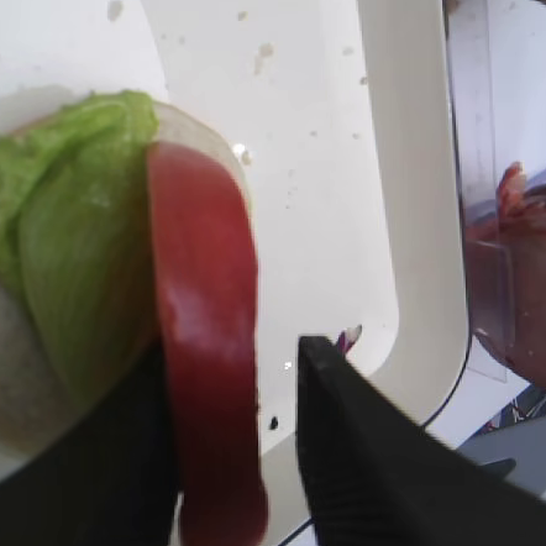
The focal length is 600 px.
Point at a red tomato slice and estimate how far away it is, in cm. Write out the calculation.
Location: (204, 248)
Edges: (166, 355), (255, 348)
Apparent size = √((255 − 166)² + (355 − 348)²) = 89 px
True size ≈ 1.4 cm
Depth = focal length × true size ÷ apparent size = 600 × 1.4 ÷ 89 = 9.4 cm
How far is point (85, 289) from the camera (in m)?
0.120
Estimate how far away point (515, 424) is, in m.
0.361
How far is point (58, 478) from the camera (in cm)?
7.0
